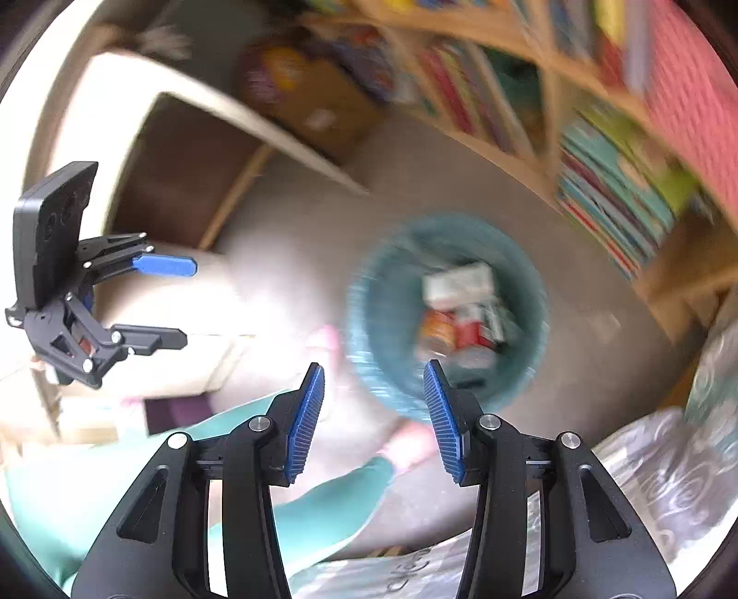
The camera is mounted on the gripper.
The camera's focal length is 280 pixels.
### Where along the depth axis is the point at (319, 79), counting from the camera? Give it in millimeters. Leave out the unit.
511

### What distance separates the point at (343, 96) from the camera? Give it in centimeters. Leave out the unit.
58.0

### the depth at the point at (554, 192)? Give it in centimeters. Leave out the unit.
41.6

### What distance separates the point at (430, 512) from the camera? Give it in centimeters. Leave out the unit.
51.6

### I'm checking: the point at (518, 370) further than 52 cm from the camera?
No

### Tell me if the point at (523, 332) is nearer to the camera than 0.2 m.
No

